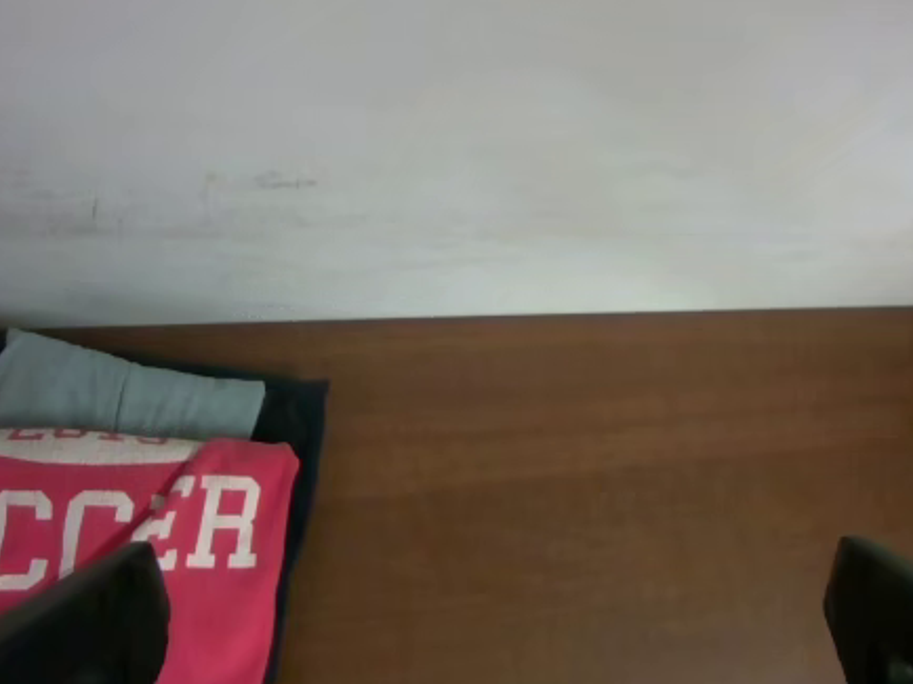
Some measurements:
[request] Figure out the distance from the fingertips to the light blue-grey garment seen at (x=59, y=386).
A. 40 centimeters
B. 75 centimeters
[reply] A
